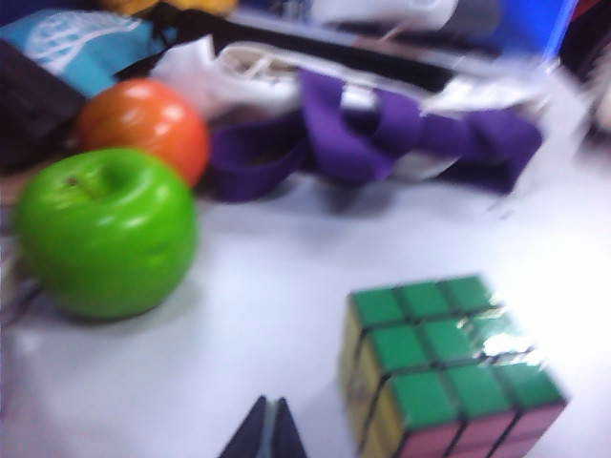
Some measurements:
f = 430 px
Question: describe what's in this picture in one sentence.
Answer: a slightly blurry view of a white surface with a green apple, a round red-orange fruit, a rubik's cube with a green top, and a bundled purple strap, with other clutter behind them.

Question: hand lined up w/ the purple fabric strap near 382,133 to within 0.04m? Write 1 for yes and 0 for no.
Answer: 0

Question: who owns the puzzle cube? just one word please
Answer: unknown

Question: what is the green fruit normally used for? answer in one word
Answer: eating

Question: How far to go forward till I'm level with the purple fabric strap near 382,133? Give it in m.
Answer: Around 0.219m to go.

